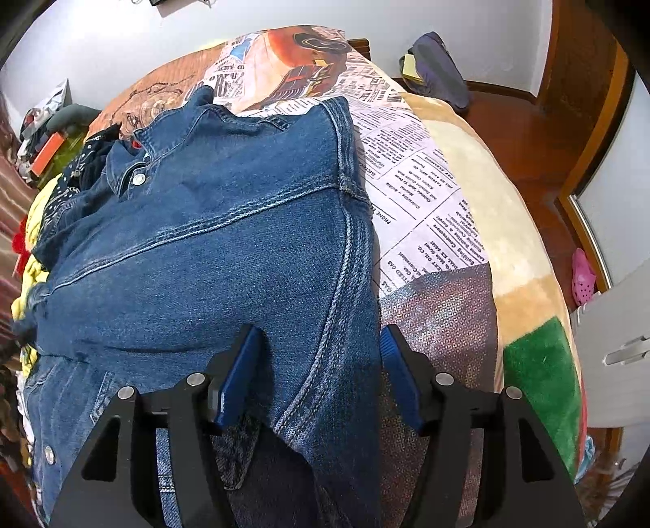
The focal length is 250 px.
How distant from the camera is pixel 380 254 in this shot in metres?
0.135

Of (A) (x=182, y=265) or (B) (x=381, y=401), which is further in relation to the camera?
(A) (x=182, y=265)

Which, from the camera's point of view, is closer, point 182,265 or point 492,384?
point 492,384

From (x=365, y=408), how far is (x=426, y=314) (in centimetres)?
5.3

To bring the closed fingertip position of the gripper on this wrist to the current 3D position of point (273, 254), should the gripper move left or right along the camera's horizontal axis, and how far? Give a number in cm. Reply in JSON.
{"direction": "left", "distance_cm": 2.3}

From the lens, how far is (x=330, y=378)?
96 mm

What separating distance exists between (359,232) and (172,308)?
109 mm

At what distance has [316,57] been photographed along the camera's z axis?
15.04 inches

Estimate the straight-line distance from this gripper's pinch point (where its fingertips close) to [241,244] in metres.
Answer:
0.065

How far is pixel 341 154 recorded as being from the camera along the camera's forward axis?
5.49 inches

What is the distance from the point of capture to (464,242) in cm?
12.6

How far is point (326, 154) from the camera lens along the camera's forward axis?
14.0 cm

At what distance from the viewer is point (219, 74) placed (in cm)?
34.5

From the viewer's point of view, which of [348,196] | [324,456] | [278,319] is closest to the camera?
[324,456]

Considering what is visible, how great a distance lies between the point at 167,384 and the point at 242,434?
5.0 cm

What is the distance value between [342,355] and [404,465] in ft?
0.204

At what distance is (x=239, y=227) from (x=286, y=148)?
0.067 m

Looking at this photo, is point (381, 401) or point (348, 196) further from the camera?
point (348, 196)

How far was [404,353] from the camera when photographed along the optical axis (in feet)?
0.287

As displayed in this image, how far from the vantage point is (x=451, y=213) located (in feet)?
0.447

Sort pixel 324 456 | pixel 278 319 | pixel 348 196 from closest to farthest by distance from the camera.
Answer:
pixel 324 456 → pixel 278 319 → pixel 348 196

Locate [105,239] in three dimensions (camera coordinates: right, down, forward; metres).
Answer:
(-0.198, -0.027, 0.171)

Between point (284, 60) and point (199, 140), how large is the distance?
1.097 feet

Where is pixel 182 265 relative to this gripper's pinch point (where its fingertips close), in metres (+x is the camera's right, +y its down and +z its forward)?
(-0.081, -0.038, 0.004)

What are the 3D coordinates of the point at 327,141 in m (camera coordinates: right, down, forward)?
(0.006, -0.080, 0.144)

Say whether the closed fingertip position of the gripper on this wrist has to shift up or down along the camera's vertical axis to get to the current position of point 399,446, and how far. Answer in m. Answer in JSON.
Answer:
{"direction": "down", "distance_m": 0.043}

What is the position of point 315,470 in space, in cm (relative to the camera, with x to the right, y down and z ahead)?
(-0.1, 8.4, 7.9)
